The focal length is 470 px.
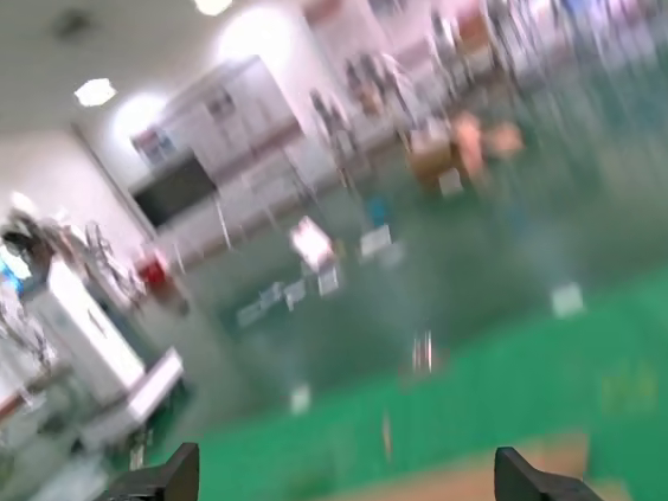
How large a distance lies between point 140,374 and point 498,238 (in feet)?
7.867

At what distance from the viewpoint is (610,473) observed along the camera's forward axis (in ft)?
1.139

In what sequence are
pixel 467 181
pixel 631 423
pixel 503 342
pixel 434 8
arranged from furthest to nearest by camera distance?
pixel 434 8
pixel 467 181
pixel 503 342
pixel 631 423

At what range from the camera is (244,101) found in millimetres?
6484

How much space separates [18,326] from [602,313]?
20.987ft

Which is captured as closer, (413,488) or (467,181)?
(413,488)

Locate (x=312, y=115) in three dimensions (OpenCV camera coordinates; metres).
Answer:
(-0.310, -1.874, 6.507)

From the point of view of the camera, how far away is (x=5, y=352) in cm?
517.6

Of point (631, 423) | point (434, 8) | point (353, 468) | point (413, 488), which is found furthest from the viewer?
point (434, 8)

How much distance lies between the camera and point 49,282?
255.5 cm

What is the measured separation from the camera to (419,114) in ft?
21.349

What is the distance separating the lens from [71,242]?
3057mm

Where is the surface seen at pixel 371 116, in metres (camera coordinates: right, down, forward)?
(0.513, -1.858, 6.535)

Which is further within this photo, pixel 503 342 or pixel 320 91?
pixel 320 91

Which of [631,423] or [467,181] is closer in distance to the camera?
[631,423]

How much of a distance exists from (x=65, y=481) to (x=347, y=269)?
7.736 ft

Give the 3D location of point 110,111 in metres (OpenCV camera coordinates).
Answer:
(-3.162, -1.961, 6.497)

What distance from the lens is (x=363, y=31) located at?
6245 mm

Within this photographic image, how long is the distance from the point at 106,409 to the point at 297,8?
5.455 metres

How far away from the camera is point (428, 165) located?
4152 millimetres

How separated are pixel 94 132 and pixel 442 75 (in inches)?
195.07

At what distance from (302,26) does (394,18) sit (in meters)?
1.225

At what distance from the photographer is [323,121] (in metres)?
6.533
